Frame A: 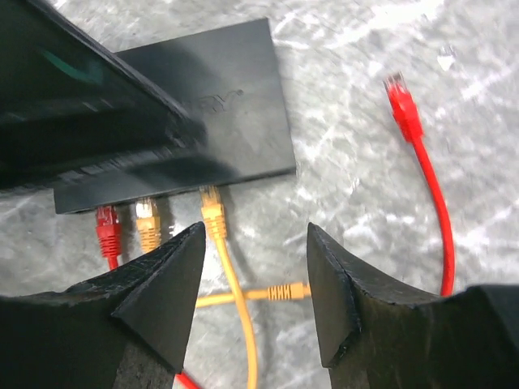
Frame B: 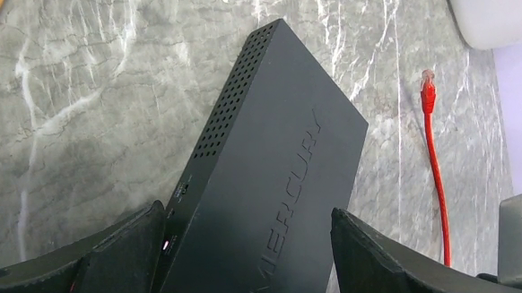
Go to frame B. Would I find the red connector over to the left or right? Right.
